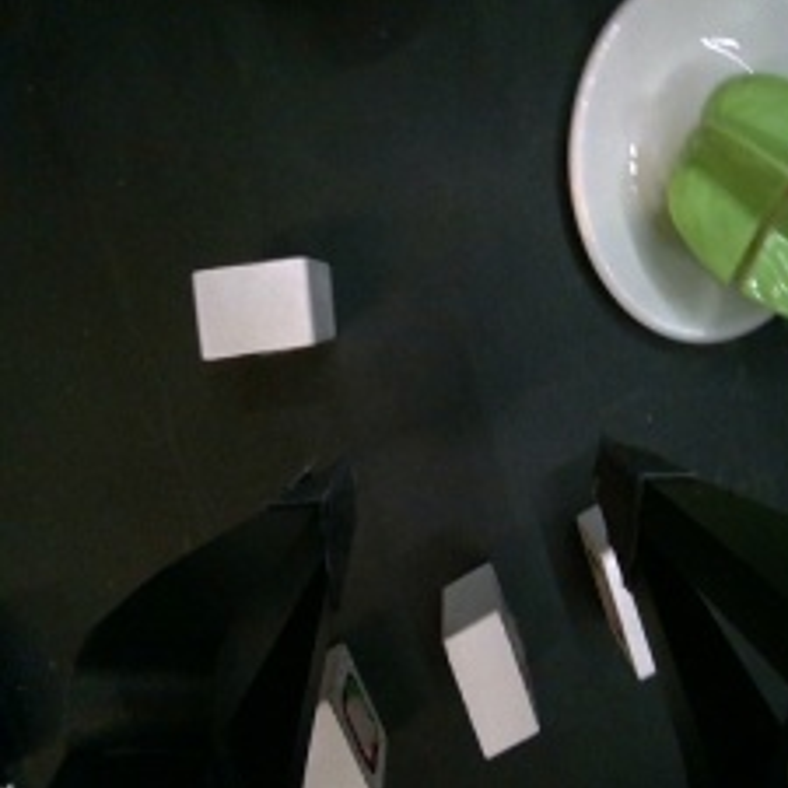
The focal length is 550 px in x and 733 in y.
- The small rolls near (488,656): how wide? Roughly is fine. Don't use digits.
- Twenty-three millimetres
